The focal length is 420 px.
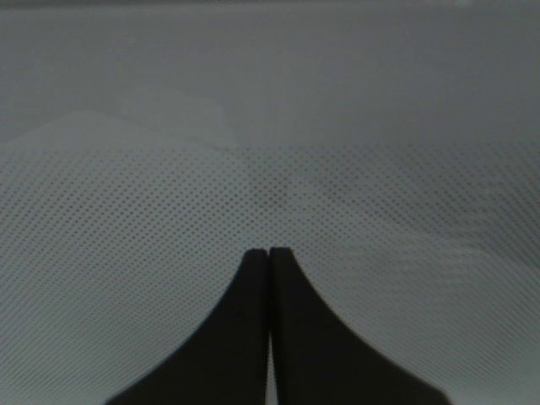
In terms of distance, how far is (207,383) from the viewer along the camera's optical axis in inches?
2.41

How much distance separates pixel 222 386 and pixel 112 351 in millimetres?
230

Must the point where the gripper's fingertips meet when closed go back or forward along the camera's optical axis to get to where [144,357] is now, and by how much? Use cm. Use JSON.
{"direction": "forward", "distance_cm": 15.1}

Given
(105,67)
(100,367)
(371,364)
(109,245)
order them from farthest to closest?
(100,367) > (109,245) > (105,67) > (371,364)

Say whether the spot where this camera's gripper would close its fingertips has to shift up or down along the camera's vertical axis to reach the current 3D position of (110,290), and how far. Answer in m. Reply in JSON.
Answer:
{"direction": "down", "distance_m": 0.029}

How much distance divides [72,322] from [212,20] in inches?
7.27

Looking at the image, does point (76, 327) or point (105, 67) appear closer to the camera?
point (105, 67)

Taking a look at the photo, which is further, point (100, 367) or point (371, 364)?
point (100, 367)

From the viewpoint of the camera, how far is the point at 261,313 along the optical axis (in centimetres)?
8.7

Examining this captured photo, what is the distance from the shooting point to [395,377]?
6.2 cm

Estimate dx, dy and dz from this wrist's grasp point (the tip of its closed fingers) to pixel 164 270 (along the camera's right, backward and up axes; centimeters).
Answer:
(-6.0, -12.2, -1.9)

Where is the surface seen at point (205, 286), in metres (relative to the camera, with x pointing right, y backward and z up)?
(-0.037, -0.248, -0.061)

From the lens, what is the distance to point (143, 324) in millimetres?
259

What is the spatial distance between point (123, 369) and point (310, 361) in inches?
9.63

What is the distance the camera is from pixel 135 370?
0.275 meters

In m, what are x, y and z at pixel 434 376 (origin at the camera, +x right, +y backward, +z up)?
(0.108, -0.274, -0.125)

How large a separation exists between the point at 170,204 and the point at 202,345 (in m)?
0.157

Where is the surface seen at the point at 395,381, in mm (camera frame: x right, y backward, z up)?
(18, -60, -28)

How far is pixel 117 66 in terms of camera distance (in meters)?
0.195

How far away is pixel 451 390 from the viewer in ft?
0.903

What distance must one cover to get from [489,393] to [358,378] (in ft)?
0.878

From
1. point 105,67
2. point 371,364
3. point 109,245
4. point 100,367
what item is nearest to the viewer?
point 371,364

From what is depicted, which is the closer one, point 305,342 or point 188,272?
point 305,342

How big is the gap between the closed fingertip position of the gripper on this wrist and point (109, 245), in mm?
137

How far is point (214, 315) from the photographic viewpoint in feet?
0.276

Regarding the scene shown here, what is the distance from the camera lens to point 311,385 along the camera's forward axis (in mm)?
60

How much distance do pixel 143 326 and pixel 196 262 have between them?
0.058 m
